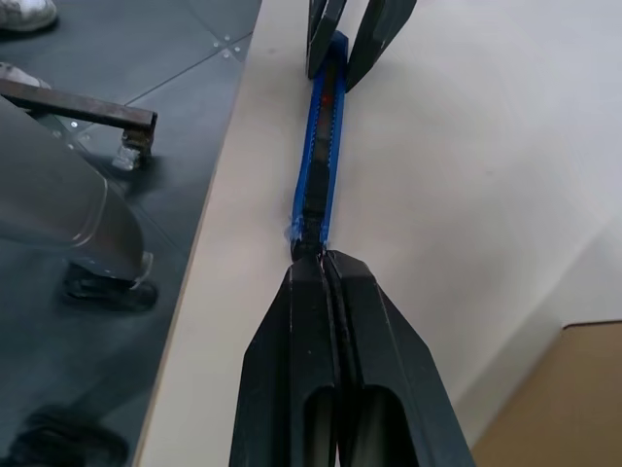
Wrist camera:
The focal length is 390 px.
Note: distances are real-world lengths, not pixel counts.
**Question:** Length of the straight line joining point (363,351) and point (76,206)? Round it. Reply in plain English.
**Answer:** A straight line from point (363,351) to point (76,206) would be 34 centimeters long.

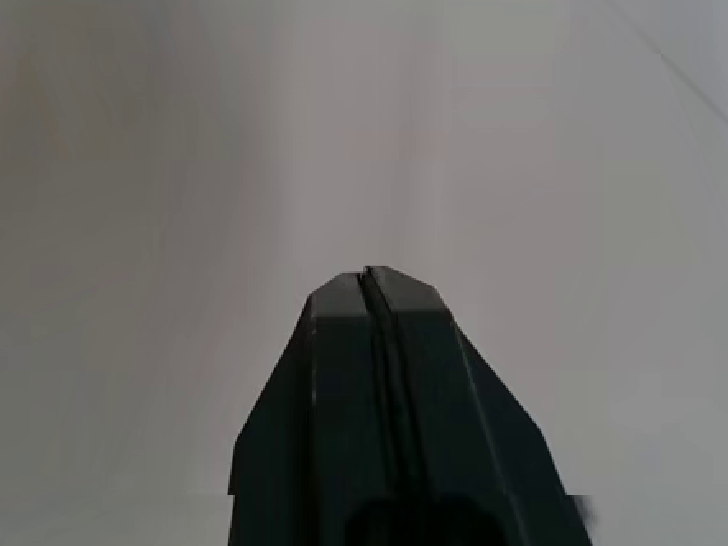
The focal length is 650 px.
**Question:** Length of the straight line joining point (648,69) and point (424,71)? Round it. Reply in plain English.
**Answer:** A straight line from point (648,69) to point (424,71) would be 9 centimeters long.

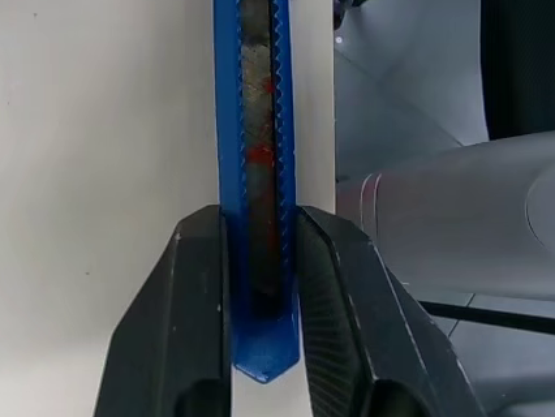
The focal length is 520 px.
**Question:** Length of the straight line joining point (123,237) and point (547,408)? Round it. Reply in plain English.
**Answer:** A straight line from point (123,237) to point (547,408) would be 97 centimeters long.

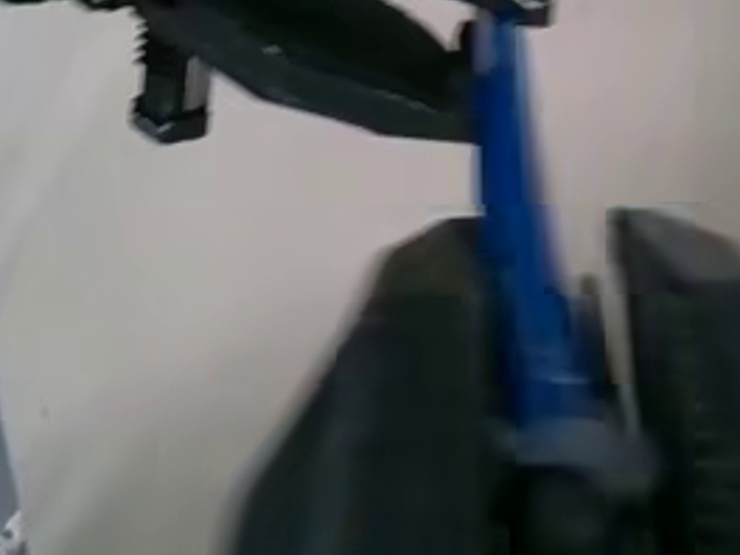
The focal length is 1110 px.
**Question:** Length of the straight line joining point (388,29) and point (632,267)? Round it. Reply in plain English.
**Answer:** A straight line from point (388,29) to point (632,267) would be 8 centimeters long.

